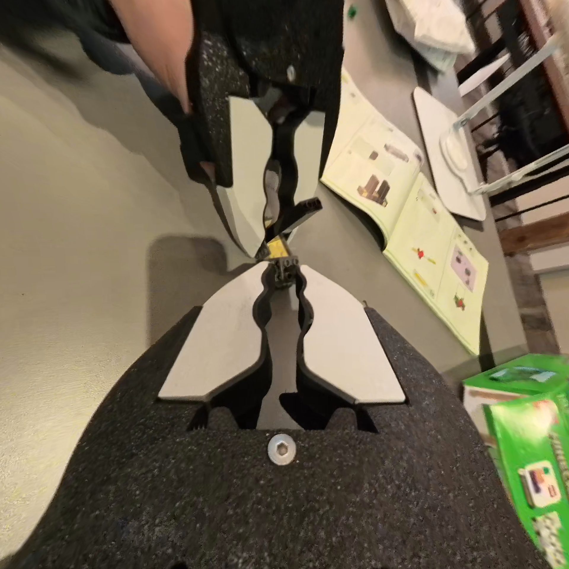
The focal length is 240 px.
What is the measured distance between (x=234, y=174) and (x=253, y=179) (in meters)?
0.012

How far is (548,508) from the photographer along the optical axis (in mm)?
194

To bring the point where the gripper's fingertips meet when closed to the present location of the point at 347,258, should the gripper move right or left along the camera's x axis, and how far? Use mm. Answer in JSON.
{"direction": "right", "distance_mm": 62}

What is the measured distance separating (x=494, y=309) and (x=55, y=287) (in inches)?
20.86

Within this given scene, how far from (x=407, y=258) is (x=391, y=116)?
0.724ft

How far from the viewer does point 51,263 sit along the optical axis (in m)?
0.122

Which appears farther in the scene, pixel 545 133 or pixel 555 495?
pixel 545 133

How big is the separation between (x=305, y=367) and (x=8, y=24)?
243 millimetres

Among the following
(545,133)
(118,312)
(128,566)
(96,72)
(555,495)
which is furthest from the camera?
(545,133)

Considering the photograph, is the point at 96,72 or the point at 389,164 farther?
the point at 389,164

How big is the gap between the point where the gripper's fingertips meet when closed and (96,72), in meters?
0.175

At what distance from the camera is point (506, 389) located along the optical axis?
25.0cm

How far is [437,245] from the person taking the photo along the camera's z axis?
329 mm

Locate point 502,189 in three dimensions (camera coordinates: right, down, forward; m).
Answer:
(2.597, -1.135, 2.844)

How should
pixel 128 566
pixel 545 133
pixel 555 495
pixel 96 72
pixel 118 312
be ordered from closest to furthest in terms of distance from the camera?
pixel 128 566, pixel 118 312, pixel 96 72, pixel 555 495, pixel 545 133

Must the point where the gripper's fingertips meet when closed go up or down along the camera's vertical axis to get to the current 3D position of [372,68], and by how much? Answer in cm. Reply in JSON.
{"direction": "up", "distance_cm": 30.2}

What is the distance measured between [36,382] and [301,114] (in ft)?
0.641

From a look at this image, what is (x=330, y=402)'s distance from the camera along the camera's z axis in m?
0.068

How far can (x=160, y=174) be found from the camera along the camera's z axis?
0.526ft

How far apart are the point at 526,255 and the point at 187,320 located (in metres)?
3.948

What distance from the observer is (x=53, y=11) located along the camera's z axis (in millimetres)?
147

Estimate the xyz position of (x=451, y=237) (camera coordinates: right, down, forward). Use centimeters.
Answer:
(25.0, -7.1, 35.6)

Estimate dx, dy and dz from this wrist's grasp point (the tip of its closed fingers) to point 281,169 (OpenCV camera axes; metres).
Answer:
(-0.002, -0.070, 0.022)

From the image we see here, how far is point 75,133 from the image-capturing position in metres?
0.140

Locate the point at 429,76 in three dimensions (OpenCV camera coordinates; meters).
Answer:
(0.278, -0.398, 0.456)

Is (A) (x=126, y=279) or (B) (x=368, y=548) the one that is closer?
(B) (x=368, y=548)

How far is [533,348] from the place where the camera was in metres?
2.269
